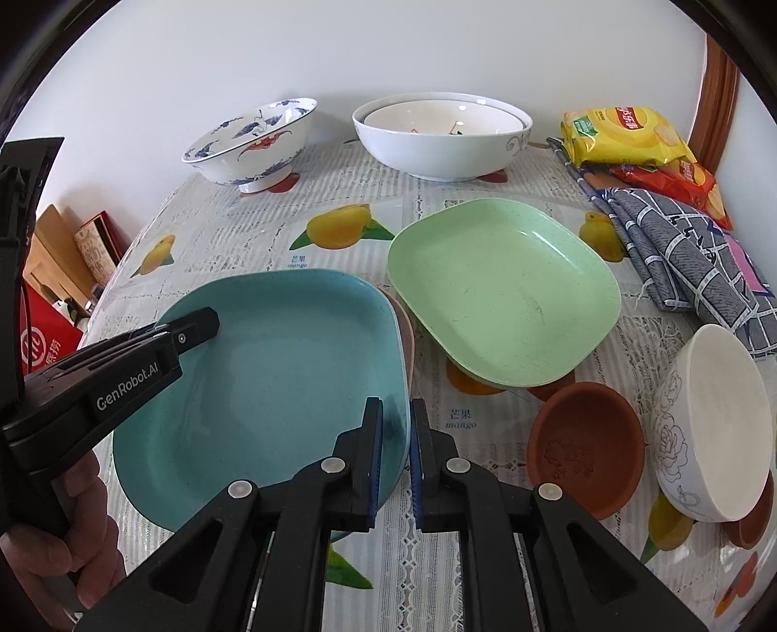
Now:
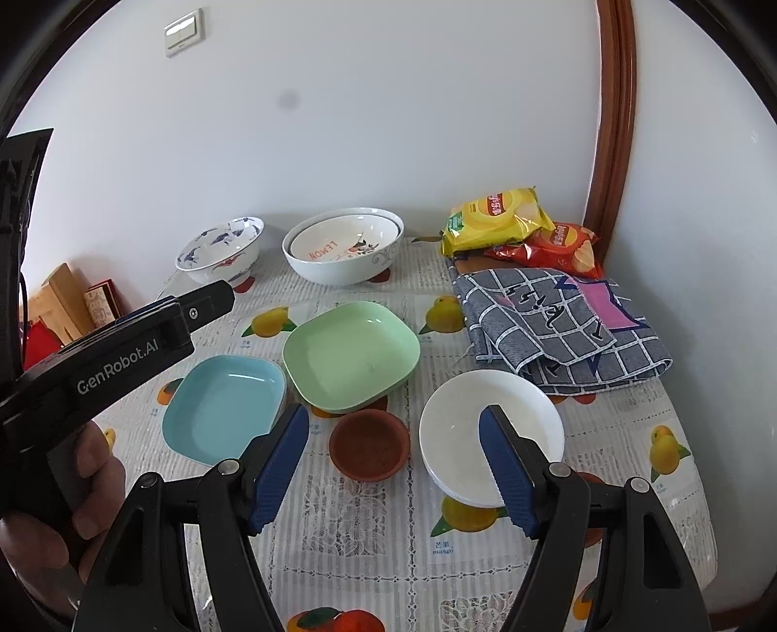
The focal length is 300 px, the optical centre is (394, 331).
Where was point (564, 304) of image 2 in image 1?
[715, 251]
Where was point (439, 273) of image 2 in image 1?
[568, 184]
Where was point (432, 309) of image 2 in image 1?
[585, 227]
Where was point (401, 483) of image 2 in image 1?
hidden
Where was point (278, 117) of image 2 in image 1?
out of view
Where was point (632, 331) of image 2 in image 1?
[764, 298]
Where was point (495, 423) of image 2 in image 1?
on the gripper
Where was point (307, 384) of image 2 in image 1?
[433, 331]
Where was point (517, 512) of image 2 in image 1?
on the gripper
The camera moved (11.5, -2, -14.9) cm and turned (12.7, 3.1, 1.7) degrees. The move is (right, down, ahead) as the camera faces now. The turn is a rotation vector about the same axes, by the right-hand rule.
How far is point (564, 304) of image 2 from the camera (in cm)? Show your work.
In image 1: (715, 251)
Lens distortion: too large to triangulate
Depth ≈ 35.6 cm
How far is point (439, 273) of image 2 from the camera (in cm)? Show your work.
In image 1: (568, 184)
Lens distortion: too large to triangulate
Depth ≈ 47.5 cm
